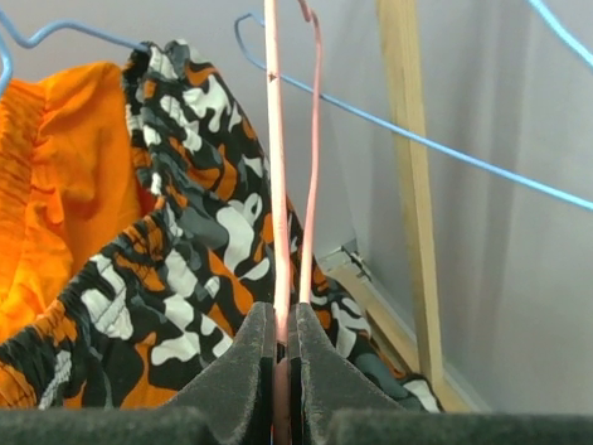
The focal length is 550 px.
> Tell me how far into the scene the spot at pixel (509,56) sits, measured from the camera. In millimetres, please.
about 366mm
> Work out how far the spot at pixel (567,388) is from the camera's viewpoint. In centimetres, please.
about 45.4cm
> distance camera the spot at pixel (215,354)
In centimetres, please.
about 27.3cm
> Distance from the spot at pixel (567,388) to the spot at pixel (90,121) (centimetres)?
about 42.8cm
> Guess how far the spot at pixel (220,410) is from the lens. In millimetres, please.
about 75mm
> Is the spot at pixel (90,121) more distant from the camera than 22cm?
yes
